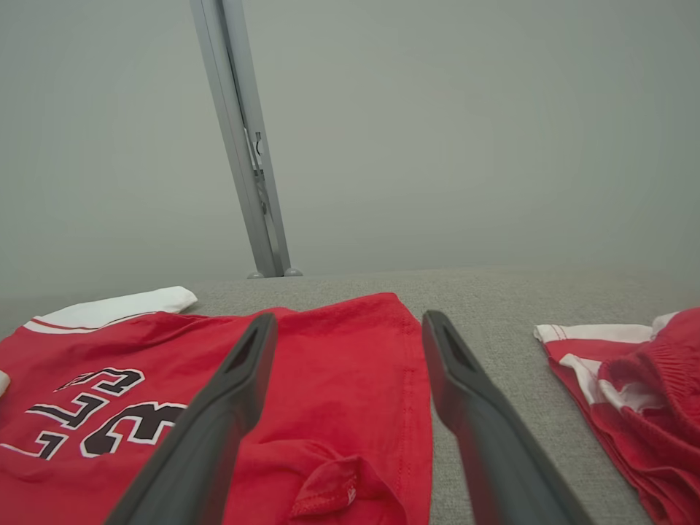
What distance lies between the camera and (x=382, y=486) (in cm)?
16.6

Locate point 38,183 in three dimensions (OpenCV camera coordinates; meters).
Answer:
(-0.635, -0.162, 0.723)

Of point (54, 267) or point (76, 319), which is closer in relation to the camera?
point (76, 319)

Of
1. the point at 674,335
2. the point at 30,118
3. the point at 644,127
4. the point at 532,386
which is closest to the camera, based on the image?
the point at 674,335

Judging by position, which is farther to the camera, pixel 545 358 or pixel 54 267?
pixel 54 267

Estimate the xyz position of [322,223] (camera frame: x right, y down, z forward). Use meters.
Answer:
(-0.054, -0.076, 0.708)

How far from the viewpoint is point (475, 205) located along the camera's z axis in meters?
0.66

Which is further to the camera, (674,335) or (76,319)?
(76,319)

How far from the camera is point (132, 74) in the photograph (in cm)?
61.8

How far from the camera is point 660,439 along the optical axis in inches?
6.50

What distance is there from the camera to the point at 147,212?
2.370 ft

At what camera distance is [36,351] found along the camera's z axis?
29.6cm

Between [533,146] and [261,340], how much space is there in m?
0.64

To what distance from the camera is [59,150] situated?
688mm

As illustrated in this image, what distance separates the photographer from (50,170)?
709mm

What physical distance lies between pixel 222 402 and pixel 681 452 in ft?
0.68

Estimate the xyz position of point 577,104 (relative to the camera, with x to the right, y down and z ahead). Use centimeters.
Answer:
(34.9, -24.2, 56.7)

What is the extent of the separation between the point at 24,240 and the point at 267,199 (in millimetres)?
582

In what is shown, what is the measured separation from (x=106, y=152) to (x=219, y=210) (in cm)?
23.2

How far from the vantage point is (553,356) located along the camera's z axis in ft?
0.80

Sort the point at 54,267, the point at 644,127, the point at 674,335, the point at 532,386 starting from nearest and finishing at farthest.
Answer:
the point at 674,335 < the point at 532,386 < the point at 644,127 < the point at 54,267

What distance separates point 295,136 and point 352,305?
443mm

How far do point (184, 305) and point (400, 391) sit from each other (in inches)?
9.68
